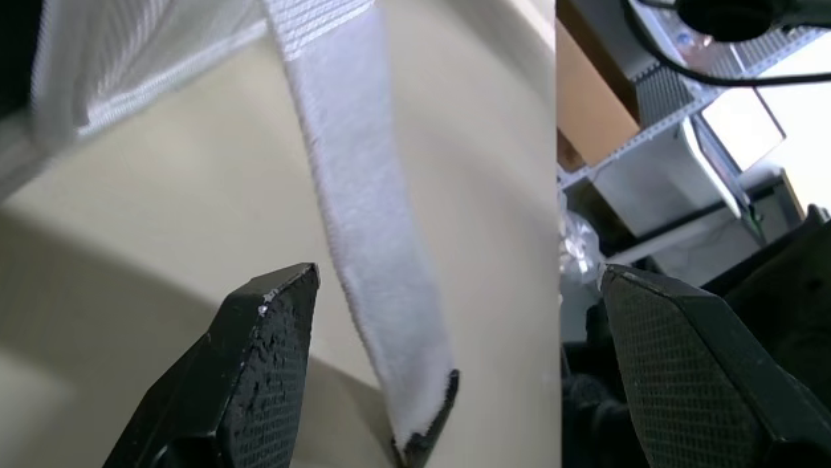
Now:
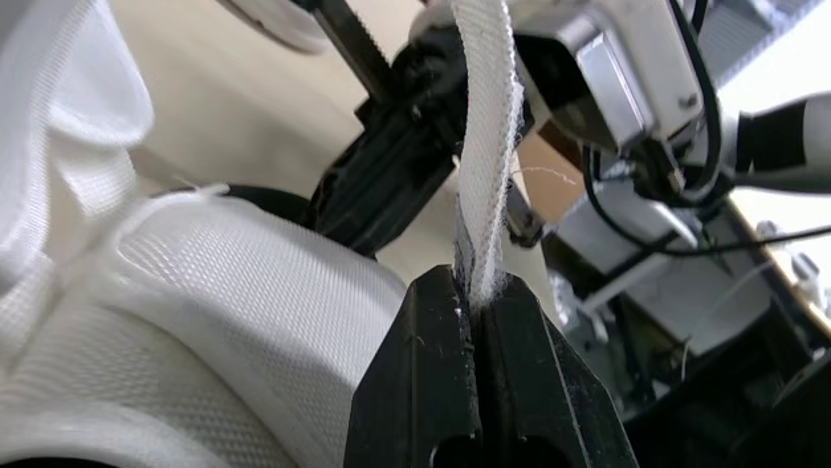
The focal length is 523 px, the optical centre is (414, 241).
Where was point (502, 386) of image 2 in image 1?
on the gripper
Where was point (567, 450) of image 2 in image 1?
on the gripper
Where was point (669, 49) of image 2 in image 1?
out of view
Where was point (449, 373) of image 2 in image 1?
on the gripper
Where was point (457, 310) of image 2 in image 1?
on the gripper
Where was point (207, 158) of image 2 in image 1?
out of view
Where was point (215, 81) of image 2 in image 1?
out of view
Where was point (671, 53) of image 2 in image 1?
out of view
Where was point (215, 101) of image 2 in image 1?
out of view
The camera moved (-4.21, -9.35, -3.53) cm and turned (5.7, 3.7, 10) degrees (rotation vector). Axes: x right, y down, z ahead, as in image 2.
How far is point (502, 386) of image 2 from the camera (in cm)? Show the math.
Match in image 1: it moves with the camera, so can't triangulate
Depth ≈ 6.2 cm
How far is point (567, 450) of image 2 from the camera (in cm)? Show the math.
Match in image 1: it moves with the camera, so can't triangulate
Depth ≈ 5.6 cm
